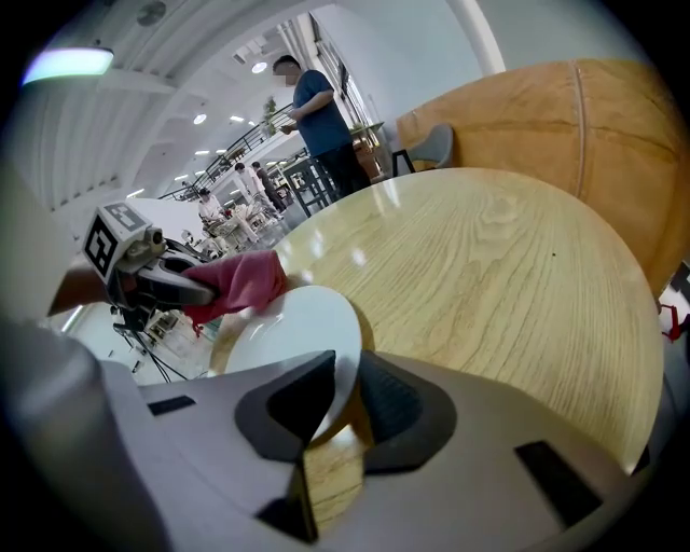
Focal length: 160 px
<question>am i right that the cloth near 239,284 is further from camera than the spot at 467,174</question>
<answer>No.</answer>
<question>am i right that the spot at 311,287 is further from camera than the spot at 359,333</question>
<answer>Yes.</answer>
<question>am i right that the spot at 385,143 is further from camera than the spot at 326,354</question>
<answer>Yes.</answer>
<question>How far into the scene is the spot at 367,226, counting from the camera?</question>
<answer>25.3 cm.</answer>
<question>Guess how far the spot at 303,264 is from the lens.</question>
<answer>24.9 cm.</answer>
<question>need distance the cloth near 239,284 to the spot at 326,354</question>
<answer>15.3 cm.</answer>
